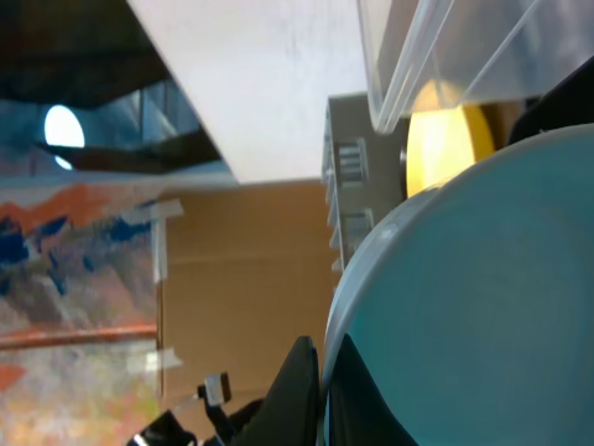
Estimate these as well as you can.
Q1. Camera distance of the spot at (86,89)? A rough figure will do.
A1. 47 inches

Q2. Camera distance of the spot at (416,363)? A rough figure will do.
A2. 5 inches

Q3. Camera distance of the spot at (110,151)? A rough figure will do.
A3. 51 inches

